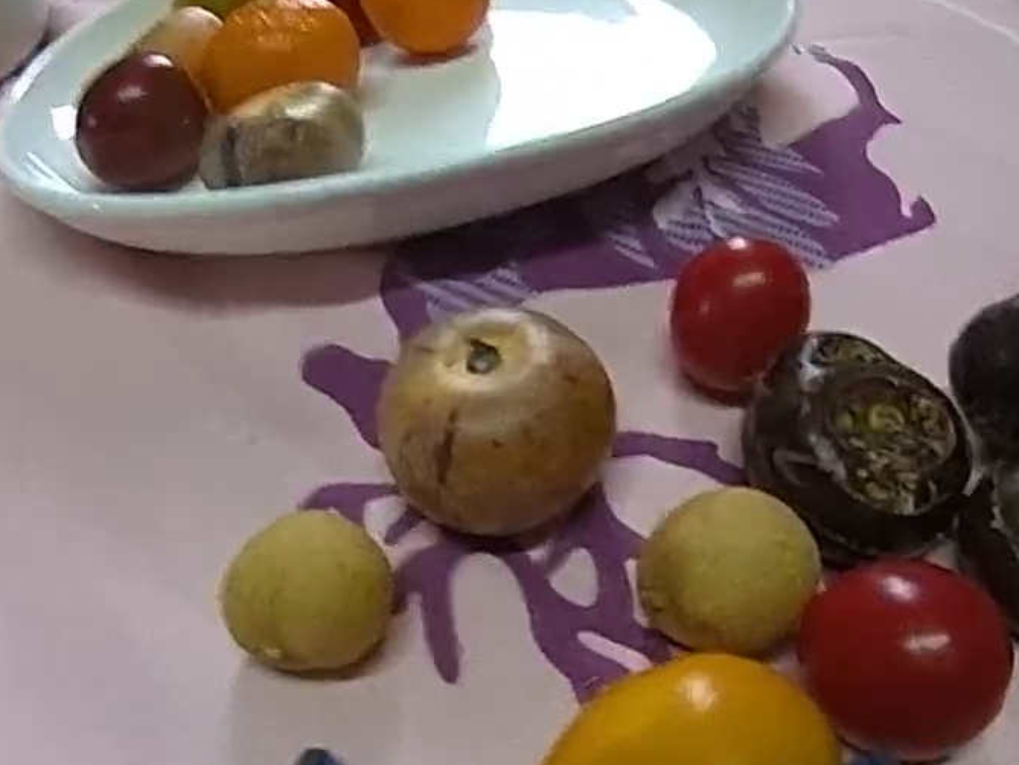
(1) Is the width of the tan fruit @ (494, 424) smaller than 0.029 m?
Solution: No.
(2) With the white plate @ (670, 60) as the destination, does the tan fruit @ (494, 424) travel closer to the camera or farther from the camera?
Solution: farther
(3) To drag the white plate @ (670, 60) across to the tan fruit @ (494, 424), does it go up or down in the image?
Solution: down
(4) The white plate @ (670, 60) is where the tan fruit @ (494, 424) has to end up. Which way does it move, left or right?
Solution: right
